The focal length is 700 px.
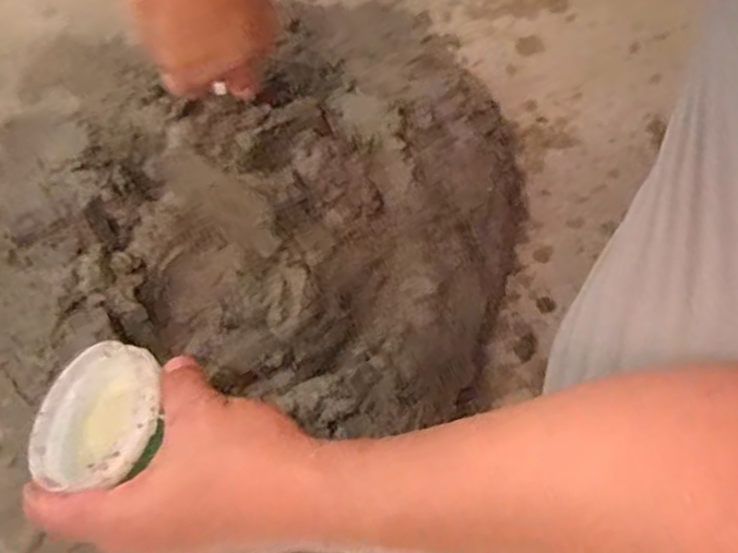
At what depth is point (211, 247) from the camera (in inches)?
25.54

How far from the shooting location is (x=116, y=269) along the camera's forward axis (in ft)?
2.08

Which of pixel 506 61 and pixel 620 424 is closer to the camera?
pixel 620 424

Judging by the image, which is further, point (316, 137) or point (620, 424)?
point (316, 137)

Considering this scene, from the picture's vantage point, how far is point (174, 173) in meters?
0.64

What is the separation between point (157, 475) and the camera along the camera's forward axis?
1.147 feet

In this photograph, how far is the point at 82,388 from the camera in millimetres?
429

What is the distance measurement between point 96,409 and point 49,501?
68 millimetres

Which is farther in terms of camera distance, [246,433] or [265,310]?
[265,310]

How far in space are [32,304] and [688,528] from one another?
1.790 feet

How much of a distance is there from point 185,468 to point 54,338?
32.3 centimetres

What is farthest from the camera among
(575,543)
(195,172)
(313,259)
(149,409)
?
(195,172)

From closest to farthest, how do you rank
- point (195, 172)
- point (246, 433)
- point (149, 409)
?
1. point (246, 433)
2. point (149, 409)
3. point (195, 172)

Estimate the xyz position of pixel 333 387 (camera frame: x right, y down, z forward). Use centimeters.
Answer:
(-2.6, 8.8, 57.5)

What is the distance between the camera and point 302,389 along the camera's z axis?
22.92 inches

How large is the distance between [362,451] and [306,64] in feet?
1.39

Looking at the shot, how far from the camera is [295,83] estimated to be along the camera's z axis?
2.068ft

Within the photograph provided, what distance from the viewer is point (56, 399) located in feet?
1.39

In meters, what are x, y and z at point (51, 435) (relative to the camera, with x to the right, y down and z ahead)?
(-0.171, 0.086, 0.419)

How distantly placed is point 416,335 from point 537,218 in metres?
0.17

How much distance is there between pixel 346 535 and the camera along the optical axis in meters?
0.31

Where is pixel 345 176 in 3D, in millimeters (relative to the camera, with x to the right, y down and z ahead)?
(-18, -85, 593)

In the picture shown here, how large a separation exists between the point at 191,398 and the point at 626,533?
0.21m
